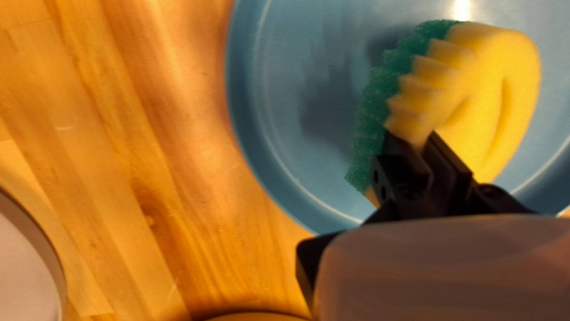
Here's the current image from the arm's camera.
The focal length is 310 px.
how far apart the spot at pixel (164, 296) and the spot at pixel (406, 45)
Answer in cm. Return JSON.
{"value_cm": 28.2}

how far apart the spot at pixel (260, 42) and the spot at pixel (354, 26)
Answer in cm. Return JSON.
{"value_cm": 5.8}

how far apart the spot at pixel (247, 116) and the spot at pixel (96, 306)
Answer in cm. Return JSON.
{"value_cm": 24.3}

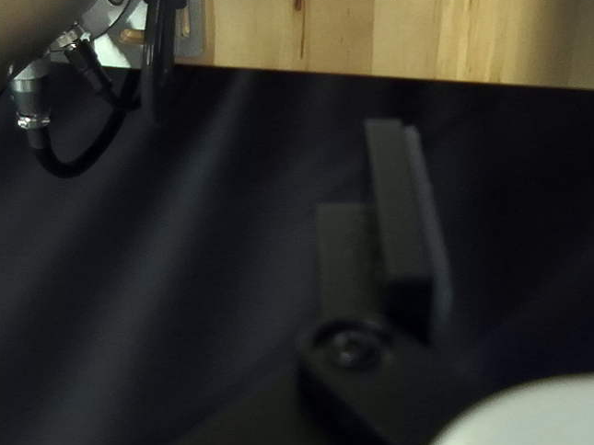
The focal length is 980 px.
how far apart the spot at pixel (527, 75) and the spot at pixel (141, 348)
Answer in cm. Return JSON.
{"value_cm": 32.3}

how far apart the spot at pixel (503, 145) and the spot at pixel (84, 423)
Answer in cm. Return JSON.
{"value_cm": 48.0}

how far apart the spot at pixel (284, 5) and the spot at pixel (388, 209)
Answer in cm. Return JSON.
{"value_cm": 41.9}

